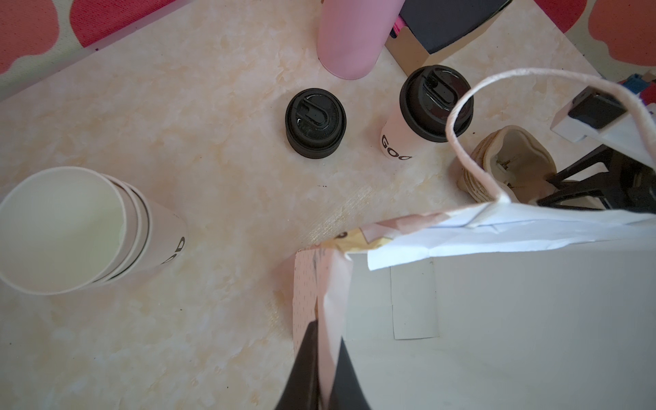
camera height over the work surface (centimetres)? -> 33.6 centimetres
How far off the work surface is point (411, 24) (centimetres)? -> 4.6 centimetres
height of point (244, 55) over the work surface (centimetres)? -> 0.0 centimetres
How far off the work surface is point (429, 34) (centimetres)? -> 4.8 centimetres
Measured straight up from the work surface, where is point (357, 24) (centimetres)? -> 9.5 centimetres
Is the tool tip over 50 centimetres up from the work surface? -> no
